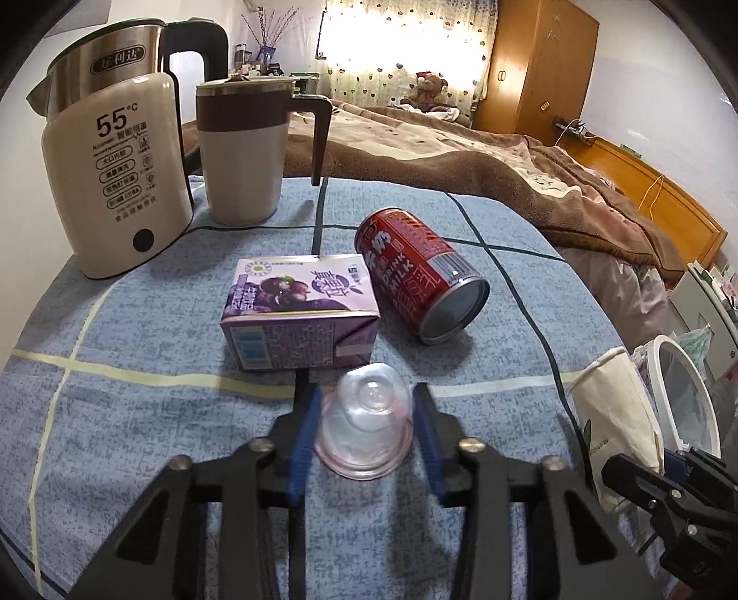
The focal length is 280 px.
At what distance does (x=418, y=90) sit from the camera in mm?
1841

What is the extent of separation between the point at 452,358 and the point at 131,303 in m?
0.221

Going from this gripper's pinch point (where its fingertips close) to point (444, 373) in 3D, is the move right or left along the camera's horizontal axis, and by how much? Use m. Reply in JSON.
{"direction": "right", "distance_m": 0.045}

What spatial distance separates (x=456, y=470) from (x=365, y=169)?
48.2cm

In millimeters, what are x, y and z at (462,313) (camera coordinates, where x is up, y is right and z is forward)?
(2, 57, 160)

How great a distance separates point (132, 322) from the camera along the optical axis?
14.1cm

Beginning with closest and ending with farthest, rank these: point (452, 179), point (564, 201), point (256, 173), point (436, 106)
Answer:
point (256, 173) → point (452, 179) → point (564, 201) → point (436, 106)

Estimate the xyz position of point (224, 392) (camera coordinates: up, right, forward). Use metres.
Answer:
(-0.037, -0.069, 0.125)

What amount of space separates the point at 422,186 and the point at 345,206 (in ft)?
0.788

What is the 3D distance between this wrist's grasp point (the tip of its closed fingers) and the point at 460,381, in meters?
0.057

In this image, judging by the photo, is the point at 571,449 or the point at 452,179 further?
the point at 452,179

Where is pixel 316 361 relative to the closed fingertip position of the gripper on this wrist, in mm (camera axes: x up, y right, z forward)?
(13, -24, 7)

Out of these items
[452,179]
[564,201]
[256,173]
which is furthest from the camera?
[564,201]

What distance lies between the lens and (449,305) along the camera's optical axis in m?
0.145

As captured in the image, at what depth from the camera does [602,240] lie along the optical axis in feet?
1.594

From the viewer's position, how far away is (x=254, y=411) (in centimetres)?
12.2

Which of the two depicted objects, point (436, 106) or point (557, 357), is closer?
point (557, 357)

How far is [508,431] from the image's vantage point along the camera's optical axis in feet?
0.427

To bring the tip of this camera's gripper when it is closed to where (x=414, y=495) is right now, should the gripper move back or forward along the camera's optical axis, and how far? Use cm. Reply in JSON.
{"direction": "back", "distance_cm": 2.5}

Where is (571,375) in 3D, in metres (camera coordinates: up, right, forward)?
(-0.041, 0.146, 0.159)

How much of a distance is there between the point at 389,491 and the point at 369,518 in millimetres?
15

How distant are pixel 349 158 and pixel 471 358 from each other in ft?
1.434

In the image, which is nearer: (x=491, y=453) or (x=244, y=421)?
(x=491, y=453)

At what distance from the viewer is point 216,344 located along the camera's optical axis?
143 millimetres

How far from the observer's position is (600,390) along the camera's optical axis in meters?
0.110

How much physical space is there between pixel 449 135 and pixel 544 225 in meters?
1.092

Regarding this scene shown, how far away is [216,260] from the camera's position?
194mm
